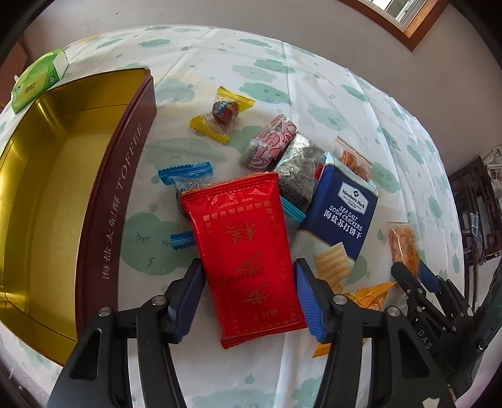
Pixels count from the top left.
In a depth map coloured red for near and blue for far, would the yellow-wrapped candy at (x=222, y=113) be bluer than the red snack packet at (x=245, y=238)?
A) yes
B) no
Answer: A
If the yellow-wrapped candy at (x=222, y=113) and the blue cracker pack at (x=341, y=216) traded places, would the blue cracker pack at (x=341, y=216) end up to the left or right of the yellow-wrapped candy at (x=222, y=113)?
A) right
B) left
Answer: B
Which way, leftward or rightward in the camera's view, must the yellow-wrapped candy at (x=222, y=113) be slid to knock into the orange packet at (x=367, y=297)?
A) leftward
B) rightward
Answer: B
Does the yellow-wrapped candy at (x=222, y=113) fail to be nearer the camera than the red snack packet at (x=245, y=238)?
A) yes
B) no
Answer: A
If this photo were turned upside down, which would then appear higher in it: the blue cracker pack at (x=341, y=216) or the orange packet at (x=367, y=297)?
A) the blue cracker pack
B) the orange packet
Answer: B
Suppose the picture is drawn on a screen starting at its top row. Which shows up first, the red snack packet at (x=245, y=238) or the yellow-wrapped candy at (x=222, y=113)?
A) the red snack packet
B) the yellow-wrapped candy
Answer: B
